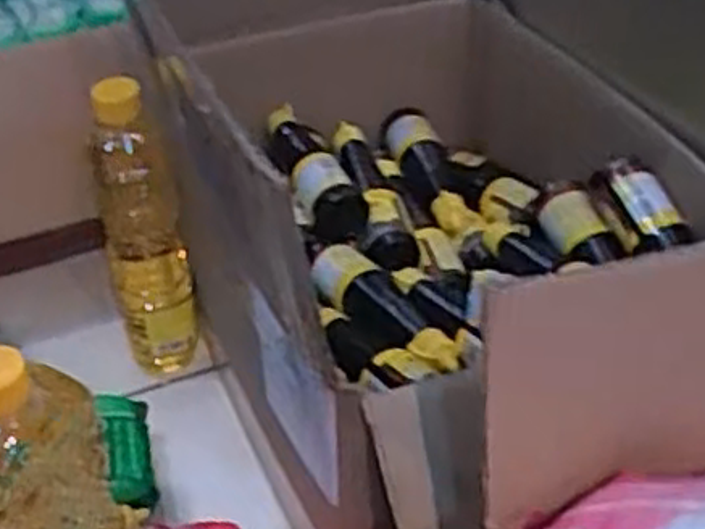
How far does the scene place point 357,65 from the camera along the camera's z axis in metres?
1.133

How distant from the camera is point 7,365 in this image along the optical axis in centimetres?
55.5

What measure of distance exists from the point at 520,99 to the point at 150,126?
430 millimetres

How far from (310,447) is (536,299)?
267 mm

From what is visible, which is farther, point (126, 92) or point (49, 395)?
point (126, 92)

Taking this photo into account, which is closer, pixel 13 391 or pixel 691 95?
pixel 13 391

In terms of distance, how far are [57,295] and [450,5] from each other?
447mm

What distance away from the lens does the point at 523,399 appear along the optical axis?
448 millimetres

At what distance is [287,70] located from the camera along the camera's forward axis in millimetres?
1205

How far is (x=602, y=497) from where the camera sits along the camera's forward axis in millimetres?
440

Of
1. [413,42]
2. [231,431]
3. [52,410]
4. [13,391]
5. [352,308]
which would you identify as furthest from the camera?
[413,42]

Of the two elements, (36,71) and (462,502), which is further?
(36,71)

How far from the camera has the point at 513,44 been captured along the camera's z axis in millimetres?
967

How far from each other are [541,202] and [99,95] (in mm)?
337

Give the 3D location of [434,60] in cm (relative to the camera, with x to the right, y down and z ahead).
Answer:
(8.0, -19.9, 106.5)

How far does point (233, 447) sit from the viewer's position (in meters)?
0.852

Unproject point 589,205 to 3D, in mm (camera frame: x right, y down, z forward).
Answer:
(168, -42, 781)

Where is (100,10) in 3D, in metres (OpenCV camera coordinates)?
(-0.228, -0.231, 0.968)

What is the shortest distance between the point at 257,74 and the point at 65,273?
1.190 feet

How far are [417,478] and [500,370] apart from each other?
0.437ft

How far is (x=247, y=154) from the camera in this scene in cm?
49.2

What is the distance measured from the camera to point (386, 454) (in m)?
0.546

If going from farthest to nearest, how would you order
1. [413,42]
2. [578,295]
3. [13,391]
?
[413,42], [13,391], [578,295]
